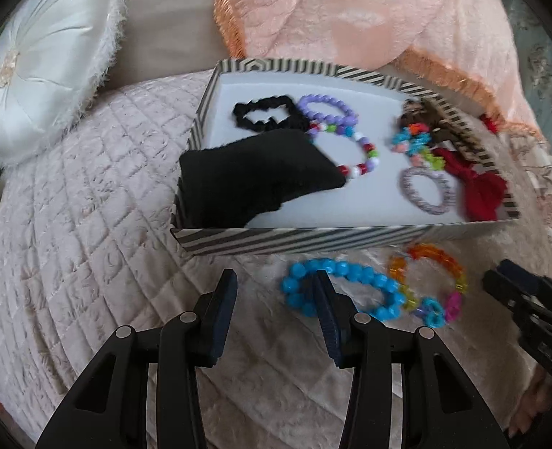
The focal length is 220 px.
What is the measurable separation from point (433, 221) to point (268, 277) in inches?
5.78

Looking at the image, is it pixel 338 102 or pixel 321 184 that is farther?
pixel 338 102

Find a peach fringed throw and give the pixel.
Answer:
(366, 26)

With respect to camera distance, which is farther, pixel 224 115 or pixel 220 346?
pixel 224 115

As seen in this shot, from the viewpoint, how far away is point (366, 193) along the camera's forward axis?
16.4 cm

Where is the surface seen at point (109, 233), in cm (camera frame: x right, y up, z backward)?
(-13.0, -0.7, -13.9)

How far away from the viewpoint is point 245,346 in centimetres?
11.0

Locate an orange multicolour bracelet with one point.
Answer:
(431, 286)

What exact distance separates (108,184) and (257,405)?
21.0 cm

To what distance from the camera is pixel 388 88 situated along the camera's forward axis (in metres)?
0.242

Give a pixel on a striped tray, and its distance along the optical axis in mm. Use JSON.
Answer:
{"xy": [312, 236], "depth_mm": 113}

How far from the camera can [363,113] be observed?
0.730 ft

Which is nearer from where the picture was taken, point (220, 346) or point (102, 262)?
point (220, 346)

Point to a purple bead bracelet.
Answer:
(328, 108)

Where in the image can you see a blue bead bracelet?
[341, 286]

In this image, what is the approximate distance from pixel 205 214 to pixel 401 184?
163 millimetres

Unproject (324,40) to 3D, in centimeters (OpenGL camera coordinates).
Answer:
(7.6, 28.7, -25.3)

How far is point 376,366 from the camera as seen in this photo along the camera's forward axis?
53 mm

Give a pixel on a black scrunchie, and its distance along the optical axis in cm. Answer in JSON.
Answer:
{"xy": [265, 110], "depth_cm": 20.7}

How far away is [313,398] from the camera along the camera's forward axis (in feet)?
0.312

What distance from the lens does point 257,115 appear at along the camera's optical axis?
20.2 centimetres

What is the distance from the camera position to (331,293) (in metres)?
0.095

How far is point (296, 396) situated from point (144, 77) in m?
0.502
